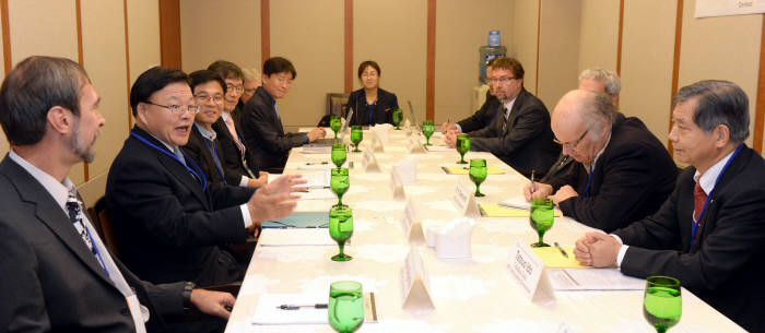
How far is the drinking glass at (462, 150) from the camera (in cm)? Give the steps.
Edges: (462, 133), (462, 163)
True size across the line of sight ≈ 18.2 cm
Size in the image = 163 − 133 = 30 px
Focal length ≈ 670 px
Distance from the camera = focal length × true size ÷ size in the image = 670 × 18.2 ÷ 30 = 406.5 cm
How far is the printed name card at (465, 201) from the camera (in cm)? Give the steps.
Edges: (458, 179), (474, 218)
True size across the line of sight ≈ 16.8 cm
Size in the image = √((474 − 458)² + (218 − 179)²) = 42 px
Distance from the camera = focal length × true size ÷ size in the image = 670 × 16.8 ÷ 42 = 268.0 cm
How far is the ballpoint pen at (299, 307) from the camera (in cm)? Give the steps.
Edges: (276, 307), (328, 306)
True size across the line of sight ≈ 12.8 cm
Size in the image = √((328 − 276)² + (307 − 306)²) = 52 px
Distance from the camera = focal length × true size ÷ size in the image = 670 × 12.8 ÷ 52 = 164.9 cm
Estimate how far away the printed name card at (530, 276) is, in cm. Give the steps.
Edges: (512, 249), (552, 302)
True size across the line of sight ≈ 17.6 cm
Size in the image = √((552 − 512)² + (302 − 249)²) = 66 px
Distance from the camera = focal length × true size ÷ size in the image = 670 × 17.6 ÷ 66 = 178.7 cm
